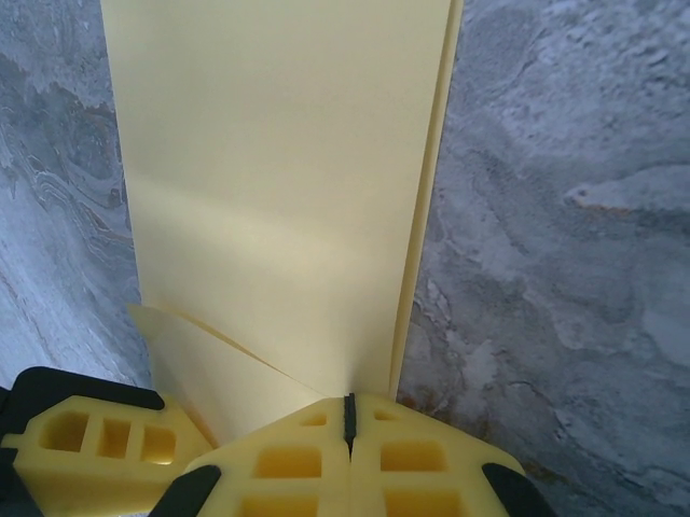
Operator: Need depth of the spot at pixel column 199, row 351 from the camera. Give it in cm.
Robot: around 12.9 cm
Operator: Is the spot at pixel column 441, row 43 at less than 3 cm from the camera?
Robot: no
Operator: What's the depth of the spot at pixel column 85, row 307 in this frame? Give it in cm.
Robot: around 18.0 cm
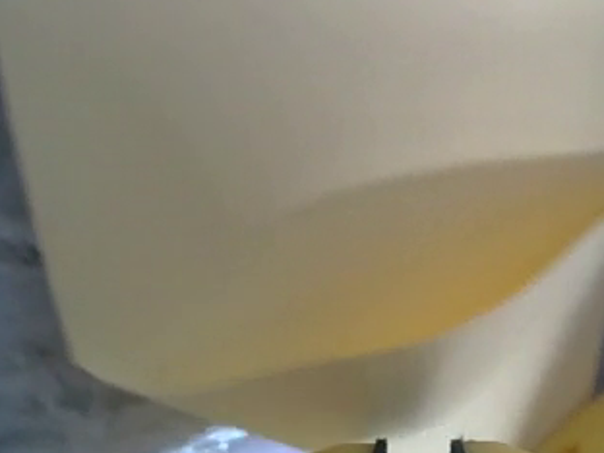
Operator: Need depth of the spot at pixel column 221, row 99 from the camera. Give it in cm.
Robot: around 7.8 cm
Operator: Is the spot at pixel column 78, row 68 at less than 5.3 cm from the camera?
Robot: no
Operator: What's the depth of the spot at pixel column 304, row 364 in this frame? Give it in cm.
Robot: around 10.1 cm
